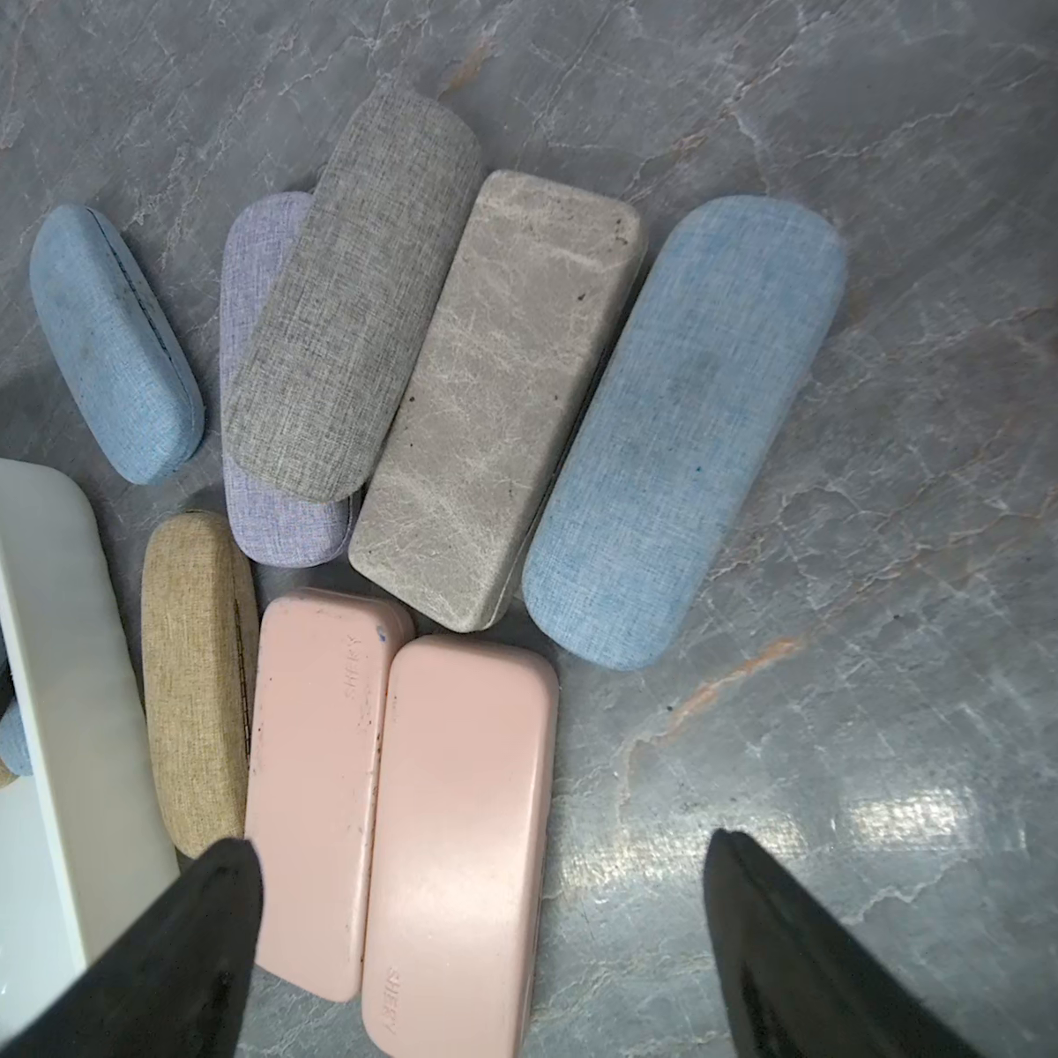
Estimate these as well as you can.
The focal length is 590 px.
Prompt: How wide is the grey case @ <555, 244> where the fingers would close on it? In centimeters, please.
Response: Around 6.7 cm.

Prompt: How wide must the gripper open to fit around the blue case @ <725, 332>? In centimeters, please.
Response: Around 5.9 cm.

